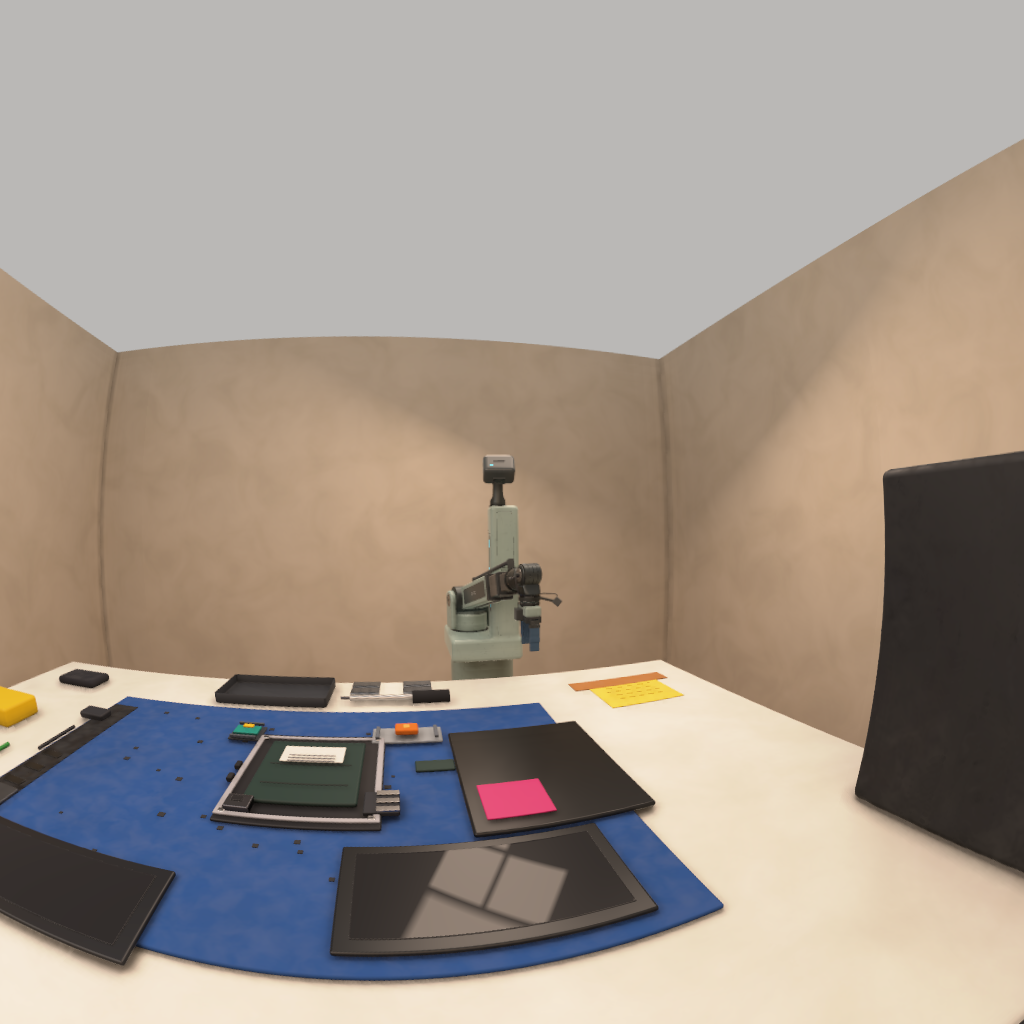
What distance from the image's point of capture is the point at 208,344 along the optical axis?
120.89 inches

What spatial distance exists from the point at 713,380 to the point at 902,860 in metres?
3.274

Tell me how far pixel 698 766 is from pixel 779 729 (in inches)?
12.29

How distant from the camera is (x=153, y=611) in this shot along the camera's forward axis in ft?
9.484

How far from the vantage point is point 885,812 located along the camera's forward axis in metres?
0.551

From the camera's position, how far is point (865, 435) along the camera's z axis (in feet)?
6.204

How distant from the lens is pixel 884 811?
0.555m

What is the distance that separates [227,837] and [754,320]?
348.2cm

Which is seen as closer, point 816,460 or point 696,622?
point 816,460

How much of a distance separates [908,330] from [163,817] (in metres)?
3.040

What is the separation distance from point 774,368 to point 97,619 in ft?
17.243

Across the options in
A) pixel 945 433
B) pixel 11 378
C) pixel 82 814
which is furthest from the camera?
pixel 11 378

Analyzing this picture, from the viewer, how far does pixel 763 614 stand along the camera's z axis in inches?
105.12

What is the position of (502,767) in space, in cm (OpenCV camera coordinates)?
(-2.1, 56.1, 93.1)

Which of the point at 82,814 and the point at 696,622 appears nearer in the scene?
the point at 82,814

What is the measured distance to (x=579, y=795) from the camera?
800 millimetres

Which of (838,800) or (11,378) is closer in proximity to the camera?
(838,800)

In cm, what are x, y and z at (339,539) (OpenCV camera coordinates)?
(-125.6, 20.0, 327.1)

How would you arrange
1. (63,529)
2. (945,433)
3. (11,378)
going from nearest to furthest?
(945,433), (11,378), (63,529)

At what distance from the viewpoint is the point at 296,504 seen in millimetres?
3209

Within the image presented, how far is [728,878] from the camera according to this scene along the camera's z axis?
1.686 feet

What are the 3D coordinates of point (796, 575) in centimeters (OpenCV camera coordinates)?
(166.9, 37.2, 240.1)

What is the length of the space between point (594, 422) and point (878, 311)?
2372mm
